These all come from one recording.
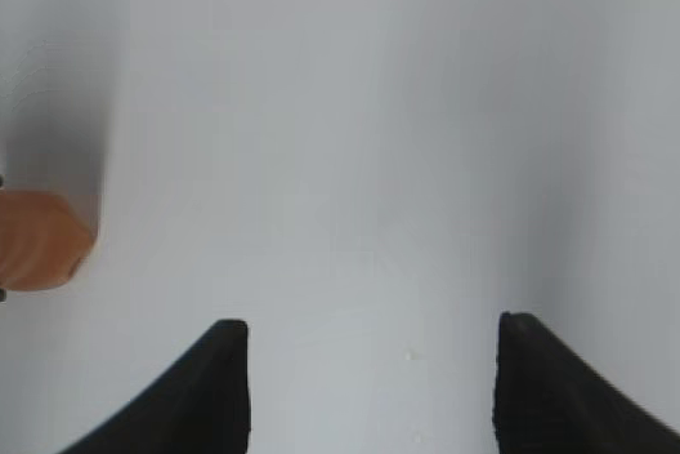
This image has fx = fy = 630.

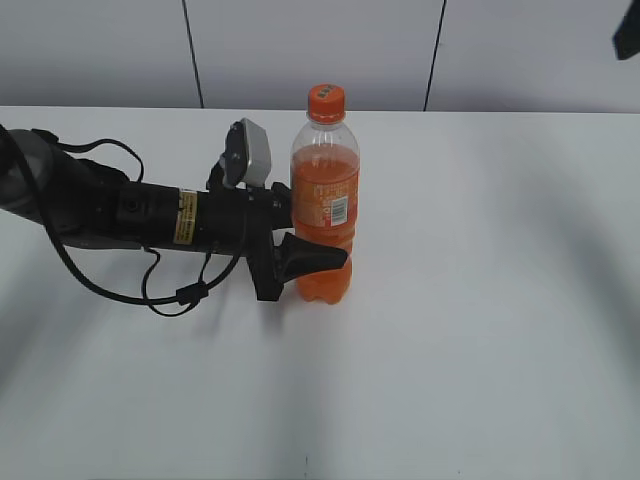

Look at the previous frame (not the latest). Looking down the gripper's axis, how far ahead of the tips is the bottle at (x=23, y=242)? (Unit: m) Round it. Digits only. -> 0.22
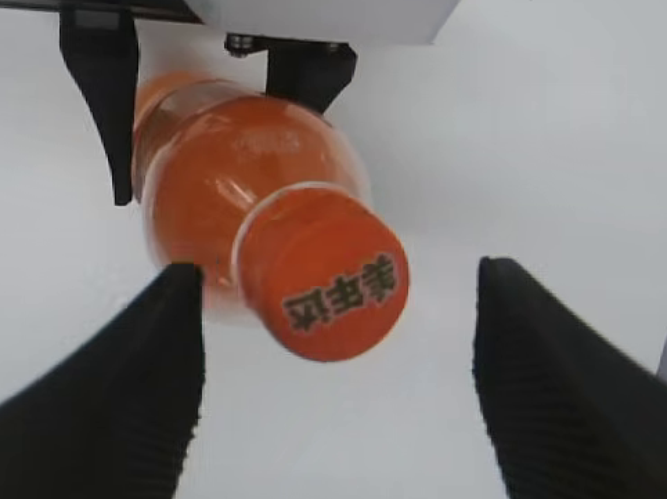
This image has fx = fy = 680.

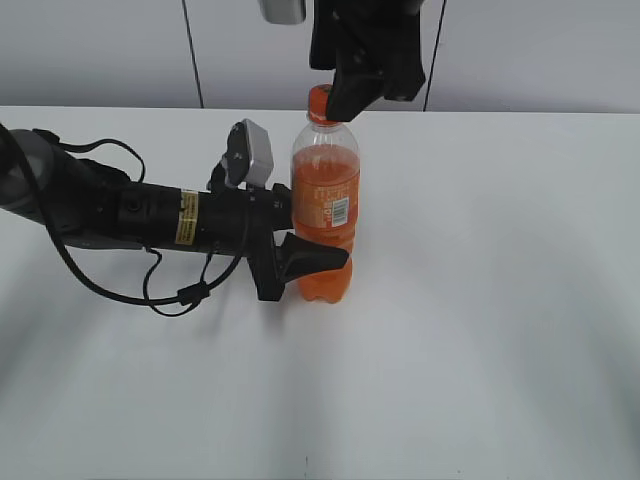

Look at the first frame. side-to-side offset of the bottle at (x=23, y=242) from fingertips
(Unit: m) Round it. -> left by 0.19
